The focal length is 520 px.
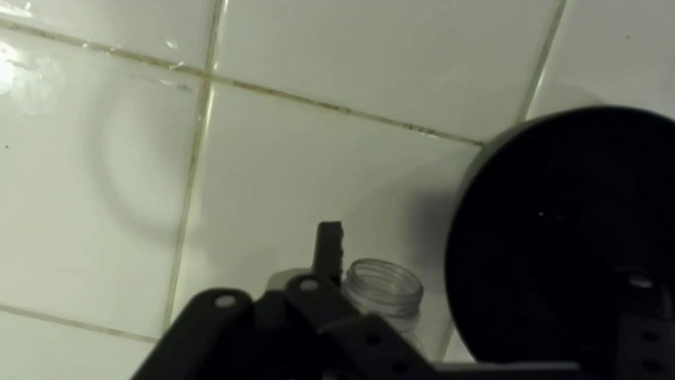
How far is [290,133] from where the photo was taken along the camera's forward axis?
0.19m

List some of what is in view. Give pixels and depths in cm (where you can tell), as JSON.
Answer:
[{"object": "clear plastic bottle", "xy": [383, 285]}, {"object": "pot", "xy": [591, 210], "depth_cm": 18.3}]

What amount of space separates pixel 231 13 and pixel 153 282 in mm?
110

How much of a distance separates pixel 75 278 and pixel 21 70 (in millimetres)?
83

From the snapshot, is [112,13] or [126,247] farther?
[126,247]

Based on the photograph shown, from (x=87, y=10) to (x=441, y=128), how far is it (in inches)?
5.14

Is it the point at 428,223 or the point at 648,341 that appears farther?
the point at 428,223

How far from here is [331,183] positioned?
7.72 inches

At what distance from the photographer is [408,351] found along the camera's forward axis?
0.09m

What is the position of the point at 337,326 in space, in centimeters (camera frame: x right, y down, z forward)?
(0.0, 2.6, 10.0)

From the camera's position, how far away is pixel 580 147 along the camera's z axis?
17.8 cm

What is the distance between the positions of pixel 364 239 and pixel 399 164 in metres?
0.03

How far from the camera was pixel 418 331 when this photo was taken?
0.21 meters

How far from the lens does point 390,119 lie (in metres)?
0.19

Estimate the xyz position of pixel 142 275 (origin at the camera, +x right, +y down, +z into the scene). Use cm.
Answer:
(-7.8, 3.4, 21.1)

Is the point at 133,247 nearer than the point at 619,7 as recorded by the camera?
No

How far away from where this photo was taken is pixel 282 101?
0.19 metres

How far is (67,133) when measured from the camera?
0.642 ft
